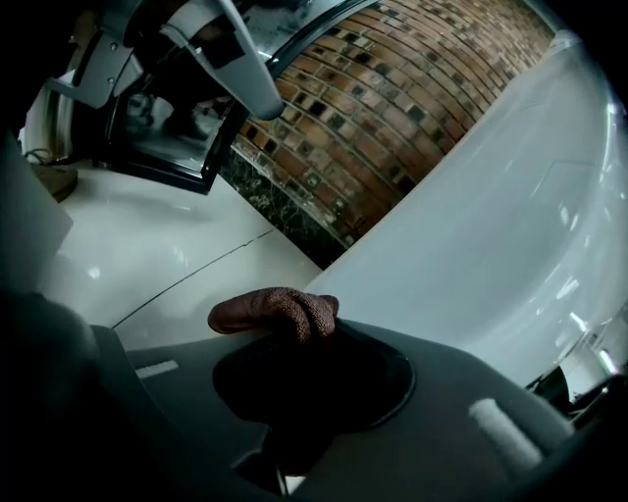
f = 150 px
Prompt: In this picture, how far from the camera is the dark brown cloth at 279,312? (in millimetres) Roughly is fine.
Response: Roughly 90mm.

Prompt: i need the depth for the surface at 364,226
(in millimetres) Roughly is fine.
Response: Roughly 443mm.

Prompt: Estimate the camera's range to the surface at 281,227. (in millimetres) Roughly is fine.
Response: Roughly 497mm.

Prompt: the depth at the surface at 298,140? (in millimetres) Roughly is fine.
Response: Roughly 396mm.

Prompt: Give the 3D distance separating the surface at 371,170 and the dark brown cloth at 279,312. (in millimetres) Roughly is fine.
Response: Roughly 430mm.

